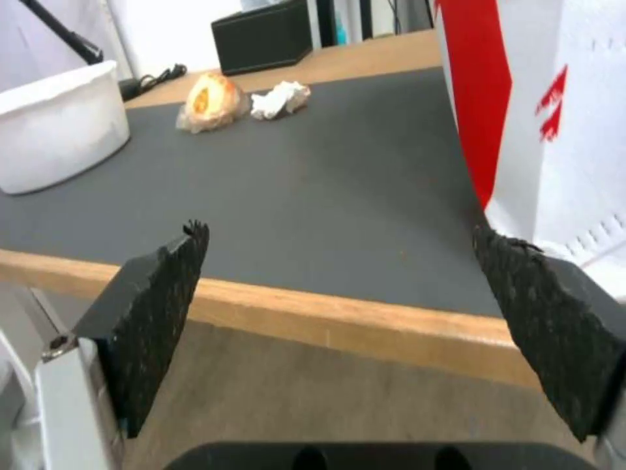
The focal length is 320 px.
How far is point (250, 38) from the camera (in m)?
0.721
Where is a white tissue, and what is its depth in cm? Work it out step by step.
Location: (290, 95)
Edge pixels: (252, 107), (310, 91)
Size in the image = sqrt((310 - 252)**2 + (107 - 91)**2) = 60 px
Real size ~ 8.7 cm
Depth = focal length * real size / size in the image = 320 * 8.7 / 60 = 46.4 cm
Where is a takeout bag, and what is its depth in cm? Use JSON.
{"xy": [535, 67], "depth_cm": 14.1}
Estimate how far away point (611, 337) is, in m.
0.070
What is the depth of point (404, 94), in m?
0.446
